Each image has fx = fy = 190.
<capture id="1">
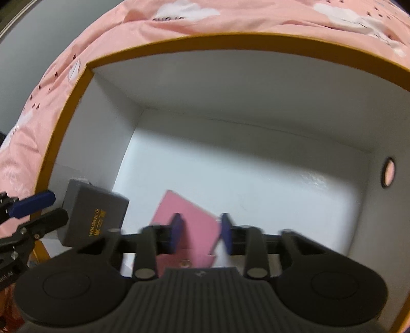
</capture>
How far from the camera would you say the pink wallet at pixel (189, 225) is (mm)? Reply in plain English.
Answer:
The depth is 169 mm.
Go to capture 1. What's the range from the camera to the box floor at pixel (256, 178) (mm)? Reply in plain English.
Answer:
The box floor at pixel (256, 178) sits about 174 mm away.
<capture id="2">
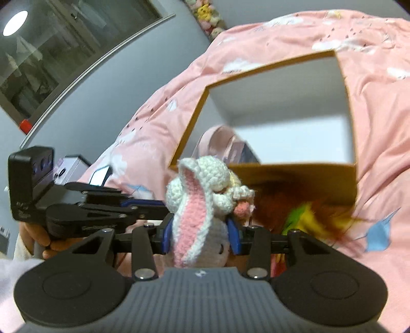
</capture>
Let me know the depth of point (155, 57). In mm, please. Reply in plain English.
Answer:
1524 mm, roughly.
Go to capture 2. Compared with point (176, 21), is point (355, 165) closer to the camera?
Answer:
Yes.
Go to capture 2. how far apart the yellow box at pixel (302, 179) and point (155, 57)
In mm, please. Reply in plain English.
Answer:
Roughly 1792 mm.
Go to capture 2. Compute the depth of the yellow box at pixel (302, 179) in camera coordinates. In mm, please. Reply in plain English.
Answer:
It's about 202 mm away.
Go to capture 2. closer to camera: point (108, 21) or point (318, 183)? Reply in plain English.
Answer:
It's point (318, 183).
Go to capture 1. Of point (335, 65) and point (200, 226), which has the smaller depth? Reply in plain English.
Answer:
Looks like point (335, 65).
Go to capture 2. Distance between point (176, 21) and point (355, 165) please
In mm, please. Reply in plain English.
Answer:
That's roughly 2222 mm.
